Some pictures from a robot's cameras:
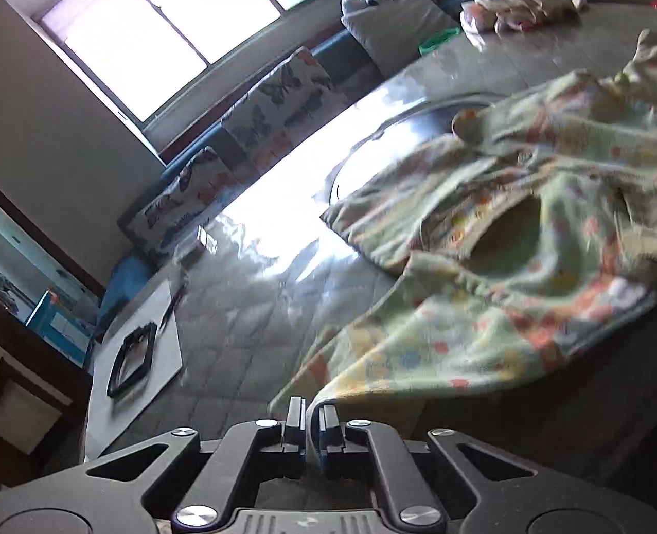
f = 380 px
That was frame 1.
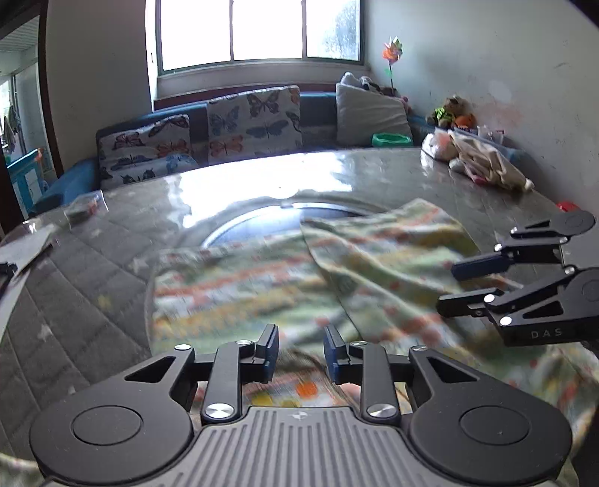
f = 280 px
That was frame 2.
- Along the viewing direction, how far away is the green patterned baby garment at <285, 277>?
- 9.7 inches
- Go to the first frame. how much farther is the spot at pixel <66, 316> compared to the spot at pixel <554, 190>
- 109.8 inches
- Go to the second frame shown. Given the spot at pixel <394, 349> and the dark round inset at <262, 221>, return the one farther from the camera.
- the dark round inset at <262, 221>
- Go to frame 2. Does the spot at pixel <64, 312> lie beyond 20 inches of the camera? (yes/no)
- no
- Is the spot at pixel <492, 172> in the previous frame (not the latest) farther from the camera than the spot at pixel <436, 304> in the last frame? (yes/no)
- yes
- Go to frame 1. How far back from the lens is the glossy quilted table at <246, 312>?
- 14.8 inches
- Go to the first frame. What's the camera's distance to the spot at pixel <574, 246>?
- 7.3 inches
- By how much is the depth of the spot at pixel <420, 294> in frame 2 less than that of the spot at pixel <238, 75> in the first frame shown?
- 88.3 inches
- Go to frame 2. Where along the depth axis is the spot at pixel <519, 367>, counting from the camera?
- 6.0 inches
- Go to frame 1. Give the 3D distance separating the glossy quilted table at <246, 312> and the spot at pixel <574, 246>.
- 11.7 inches
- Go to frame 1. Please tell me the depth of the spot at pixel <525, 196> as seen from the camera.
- 9.5 inches
